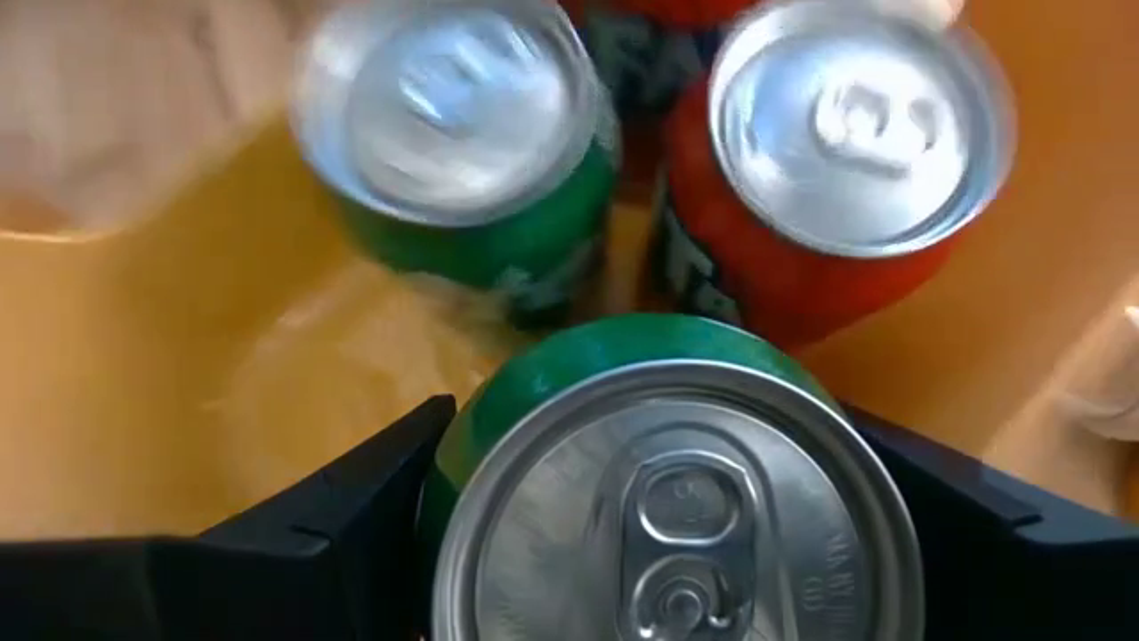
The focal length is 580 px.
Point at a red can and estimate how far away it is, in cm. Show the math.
Pixel: (840, 134)
Edges: (706, 81), (943, 262)
Span in the image = √((943 − 706)² + (262 − 81)²) = 298 px
Real span ≈ 5.5 cm
Depth = focal length × real span ÷ span in the image = 580 × 5.5 ÷ 298 = 10.7 cm
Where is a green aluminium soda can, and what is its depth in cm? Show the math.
Pixel: (456, 123)
Edges: (308, 160), (618, 160)
Span in the image = 618 − 308 = 310 px
Real span ≈ 6.2 cm
Depth = focal length × real span ÷ span in the image = 580 × 6.2 ÷ 310 = 11.6 cm
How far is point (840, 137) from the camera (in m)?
0.101
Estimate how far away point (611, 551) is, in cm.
6.9
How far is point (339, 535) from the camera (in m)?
0.061
